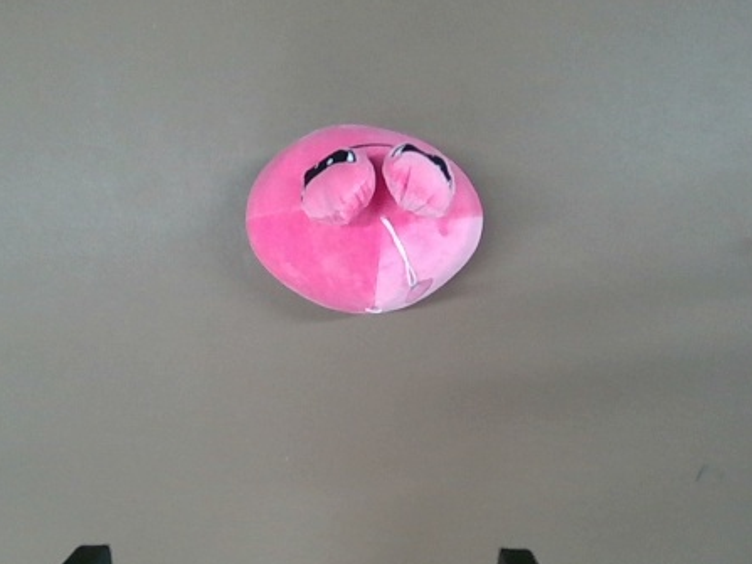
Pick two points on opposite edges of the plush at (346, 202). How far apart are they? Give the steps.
Physical span ≈ 16.2 cm
Endpoints: (289, 145), (434, 290)
Apparent span = √((434 − 289)² + (290 − 145)²) = 205 px
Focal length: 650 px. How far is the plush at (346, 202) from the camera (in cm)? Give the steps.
Depth = focal length × physical span ÷ apparent span = 650 × 16.2 ÷ 205 = 51.4 cm
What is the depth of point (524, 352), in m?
0.63
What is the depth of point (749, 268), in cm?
61.2
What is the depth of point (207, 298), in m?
0.63
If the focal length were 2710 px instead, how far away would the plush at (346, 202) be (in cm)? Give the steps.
Depth = focal length × physical span ÷ apparent span = 2710 × 16.2 ÷ 205 = 214.2 cm
